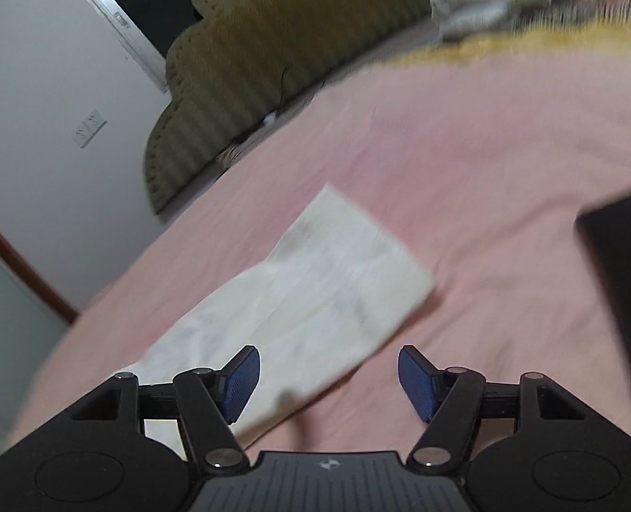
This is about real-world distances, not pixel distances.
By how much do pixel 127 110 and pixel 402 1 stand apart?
4.824ft

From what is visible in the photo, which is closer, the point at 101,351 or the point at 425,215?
the point at 425,215

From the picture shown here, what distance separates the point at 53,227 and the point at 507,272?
1.926 meters

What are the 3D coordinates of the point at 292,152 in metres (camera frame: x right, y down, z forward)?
(-0.044, -0.195, 0.649)

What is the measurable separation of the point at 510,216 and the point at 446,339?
0.324 ft

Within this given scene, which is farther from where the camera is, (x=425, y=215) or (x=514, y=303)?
(x=425, y=215)

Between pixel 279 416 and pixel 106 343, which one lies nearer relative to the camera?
pixel 279 416

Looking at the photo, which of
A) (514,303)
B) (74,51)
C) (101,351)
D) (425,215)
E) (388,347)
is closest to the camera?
(514,303)

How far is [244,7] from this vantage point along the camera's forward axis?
1305mm

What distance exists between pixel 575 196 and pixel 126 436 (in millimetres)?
246

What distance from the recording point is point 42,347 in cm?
129.0

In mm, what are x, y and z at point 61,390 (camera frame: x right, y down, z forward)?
(-503, 253, 529)

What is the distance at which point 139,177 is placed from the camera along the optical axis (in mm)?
1500

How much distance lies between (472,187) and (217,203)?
0.565 m

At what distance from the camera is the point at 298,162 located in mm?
583

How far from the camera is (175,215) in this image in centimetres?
160.0

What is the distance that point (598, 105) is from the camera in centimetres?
21.1

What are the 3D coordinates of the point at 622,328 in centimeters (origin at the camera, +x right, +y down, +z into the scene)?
(12.7, 2.8, 10.4)

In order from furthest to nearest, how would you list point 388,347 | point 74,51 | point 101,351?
point 74,51 > point 101,351 > point 388,347

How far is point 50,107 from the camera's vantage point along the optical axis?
1247mm

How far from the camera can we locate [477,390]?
0.255 ft

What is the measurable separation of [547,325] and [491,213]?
0.104 meters

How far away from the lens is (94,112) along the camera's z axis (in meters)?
1.335
